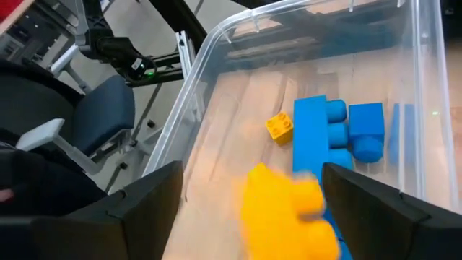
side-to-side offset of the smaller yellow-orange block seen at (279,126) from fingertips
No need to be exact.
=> Right: 5 centimetres
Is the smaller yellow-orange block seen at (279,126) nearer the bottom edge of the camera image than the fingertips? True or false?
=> False
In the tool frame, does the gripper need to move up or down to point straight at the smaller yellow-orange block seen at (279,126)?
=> Down
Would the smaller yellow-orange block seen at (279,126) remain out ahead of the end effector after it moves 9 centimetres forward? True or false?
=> True
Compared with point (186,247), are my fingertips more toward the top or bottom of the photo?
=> Top
